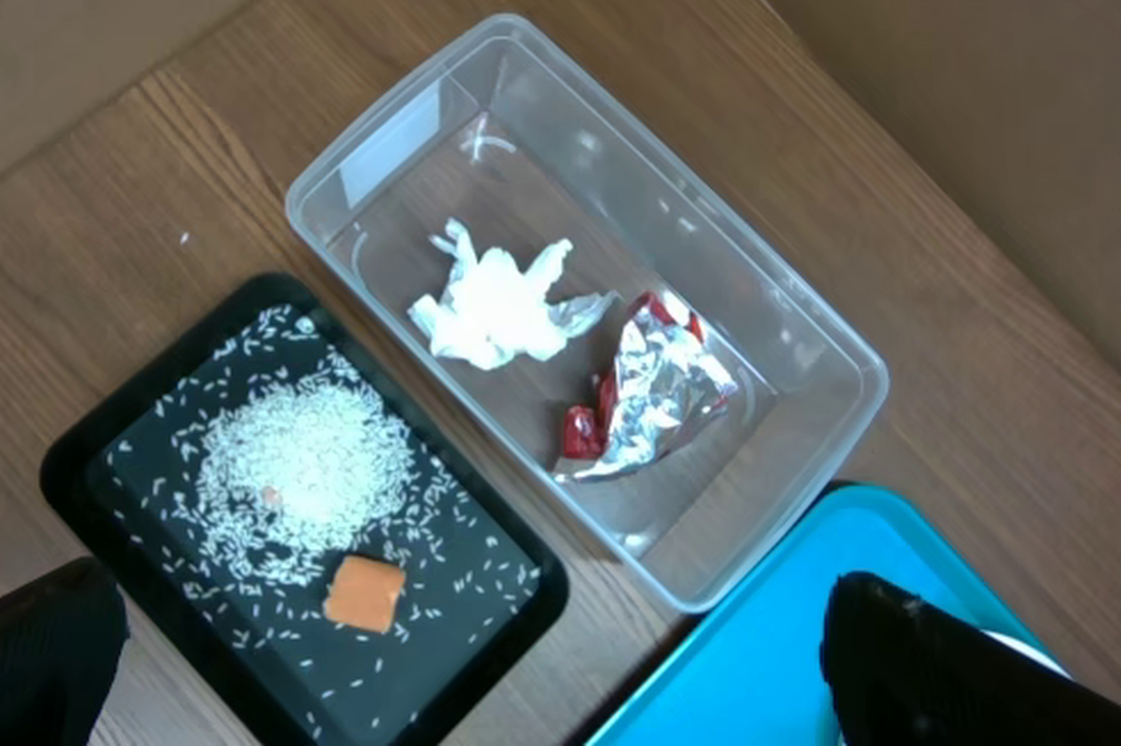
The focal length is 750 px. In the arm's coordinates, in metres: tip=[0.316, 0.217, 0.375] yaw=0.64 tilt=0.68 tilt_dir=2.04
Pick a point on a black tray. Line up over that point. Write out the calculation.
Black tray: pixel (389, 674)
Spot straight below the gripper: (389, 514)
Gap right in the image ≈ 0.002 m
Gap up in the image ≈ -0.094 m
Image right, in the arm's axes = (cos(yaw), sin(yaw)) = (cos(0.64), sin(0.64)) = (0.802, 0.597)
Image up, in the arm's axes = (-sin(yaw), cos(yaw)) = (-0.597, 0.802)
Move = gap right × image right + gap up × image up = 0.002 × (0.802, 0.597) + (-0.094) × (-0.597, 0.802) = (0.058, -0.074) m
Target = tip + move = (0.316, 0.217) + (0.058, -0.074) = (0.374, 0.143) m
Distance to move = √(0.058² + (-0.074)²) = 0.094 m
Already lined up (within 0.02 m)? 0.094 ≥ 0.02, so no
